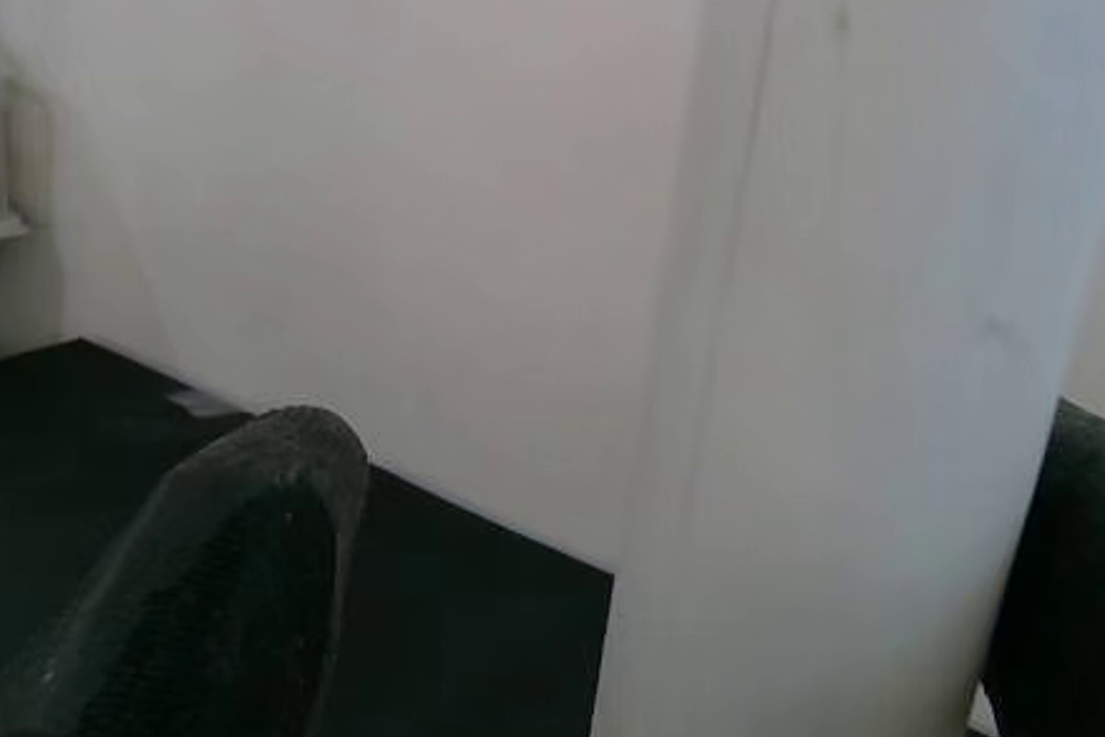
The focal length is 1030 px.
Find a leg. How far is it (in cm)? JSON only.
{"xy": [889, 285], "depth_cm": 6.7}
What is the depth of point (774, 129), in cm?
6.8
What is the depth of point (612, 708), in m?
0.083
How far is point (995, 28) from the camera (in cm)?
6.3
